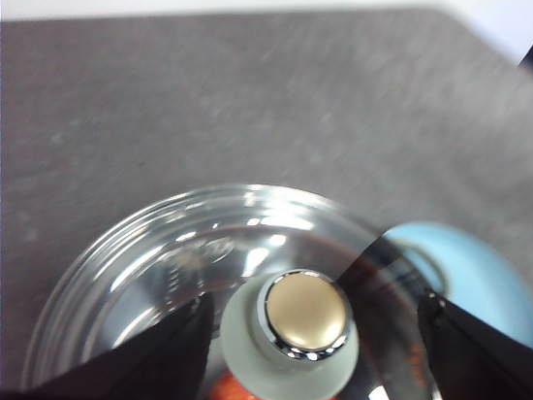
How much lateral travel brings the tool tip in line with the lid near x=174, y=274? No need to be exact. Just about 10 cm to the left.
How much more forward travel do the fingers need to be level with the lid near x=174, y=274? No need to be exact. Roughly 15 cm ahead of the tips.
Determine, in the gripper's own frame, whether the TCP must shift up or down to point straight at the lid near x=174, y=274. Move the gripper down.
